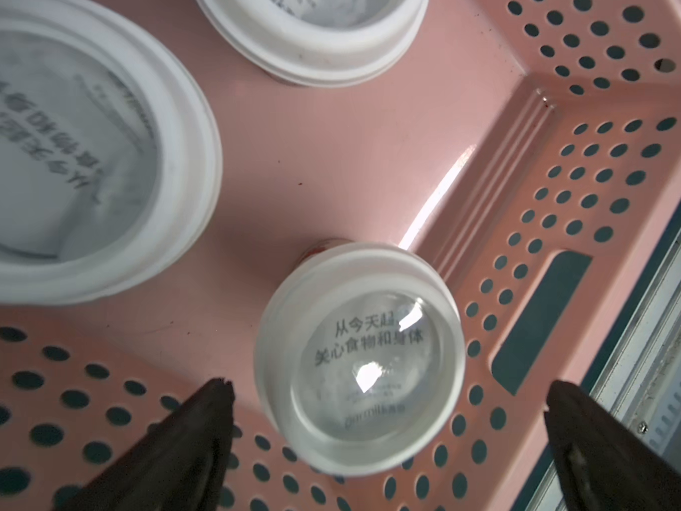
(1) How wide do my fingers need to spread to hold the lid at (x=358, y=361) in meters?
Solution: 0.064
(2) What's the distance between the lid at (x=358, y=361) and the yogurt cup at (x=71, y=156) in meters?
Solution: 0.093
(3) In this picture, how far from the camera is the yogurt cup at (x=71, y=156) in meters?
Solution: 0.082
